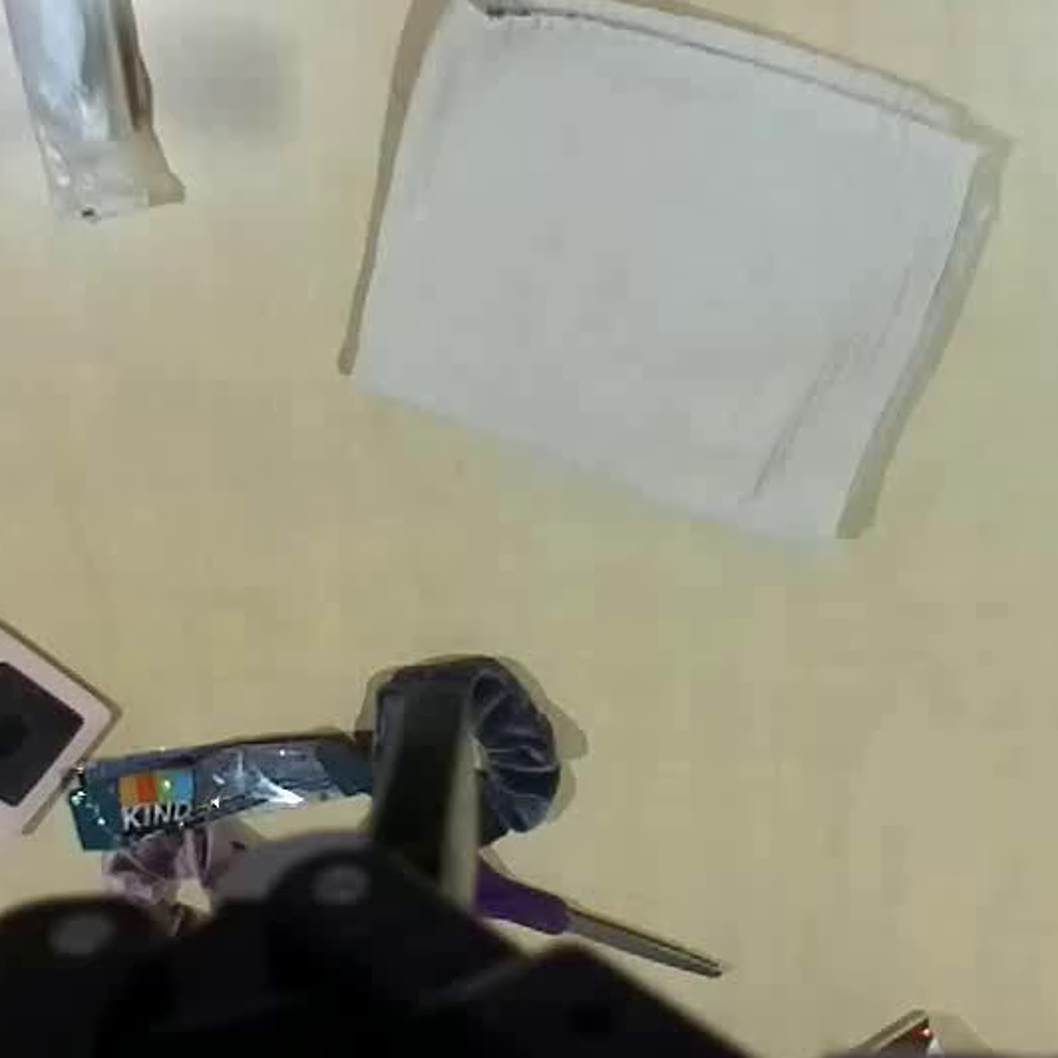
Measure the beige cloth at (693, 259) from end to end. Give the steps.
Actual size ≈ 23.4 cm
Edge pixels: (398, 150), (937, 349)
Size in the image = √((937 - 398)² + (349 - 150)²) = 575 px
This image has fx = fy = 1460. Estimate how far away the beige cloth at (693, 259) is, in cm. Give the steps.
Depth = focal length × actual size / size in the image = 1460 × 23.4 / 575 = 59.4 cm
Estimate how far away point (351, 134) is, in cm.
60.7
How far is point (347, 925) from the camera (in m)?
0.111
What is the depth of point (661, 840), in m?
0.740
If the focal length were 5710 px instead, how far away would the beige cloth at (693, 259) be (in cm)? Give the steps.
Depth = focal length × actual size / size in the image = 5710 × 23.4 / 575 = 232.4 cm
